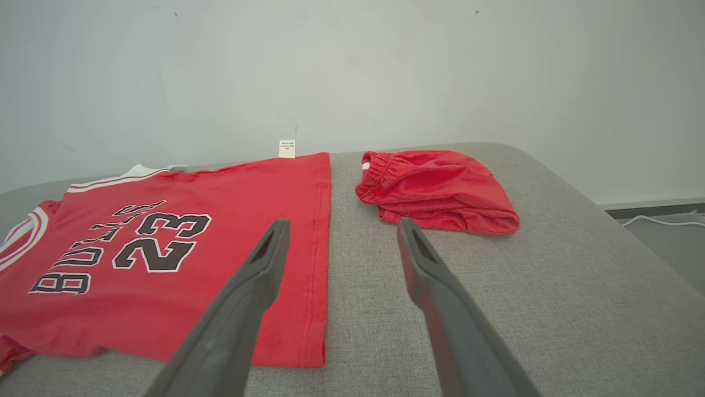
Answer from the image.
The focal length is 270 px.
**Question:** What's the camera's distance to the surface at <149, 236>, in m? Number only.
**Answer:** 0.290

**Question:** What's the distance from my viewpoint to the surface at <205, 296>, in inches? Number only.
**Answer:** 9.0

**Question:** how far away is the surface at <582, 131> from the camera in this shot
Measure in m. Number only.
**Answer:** 0.625

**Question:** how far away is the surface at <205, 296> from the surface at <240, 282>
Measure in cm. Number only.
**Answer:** 18.7

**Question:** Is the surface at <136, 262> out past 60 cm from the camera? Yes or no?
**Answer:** no

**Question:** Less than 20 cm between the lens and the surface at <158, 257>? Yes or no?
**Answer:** no

